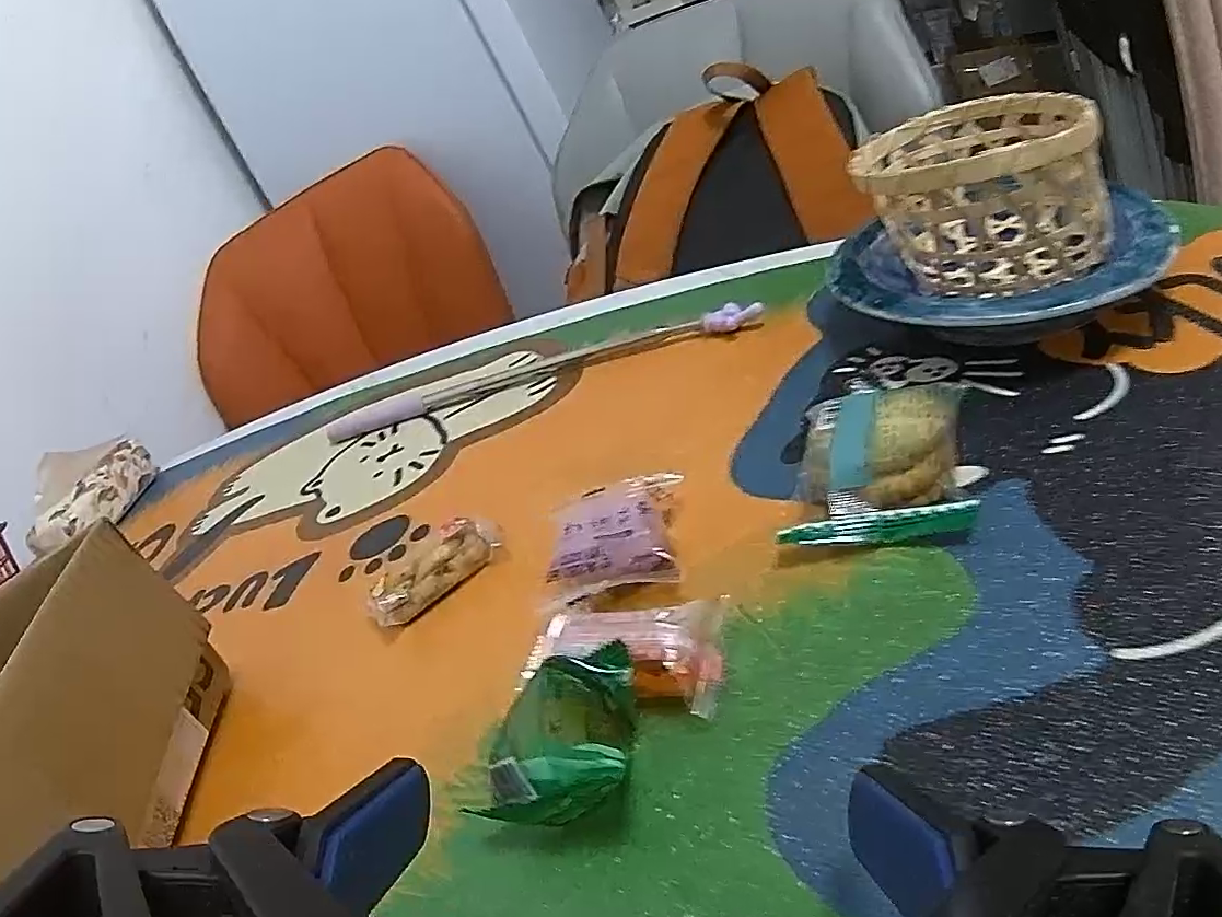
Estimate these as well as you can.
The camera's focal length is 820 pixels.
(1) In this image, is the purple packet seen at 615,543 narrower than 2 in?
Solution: yes
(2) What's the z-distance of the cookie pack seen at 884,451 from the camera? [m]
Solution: about 0.248 m
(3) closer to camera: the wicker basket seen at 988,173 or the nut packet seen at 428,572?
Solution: the wicker basket
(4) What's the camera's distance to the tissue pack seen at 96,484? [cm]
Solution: about 66.2 cm
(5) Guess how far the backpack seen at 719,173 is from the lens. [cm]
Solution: about 68.7 cm
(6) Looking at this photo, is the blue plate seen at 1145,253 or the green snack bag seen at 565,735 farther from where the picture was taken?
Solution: the blue plate
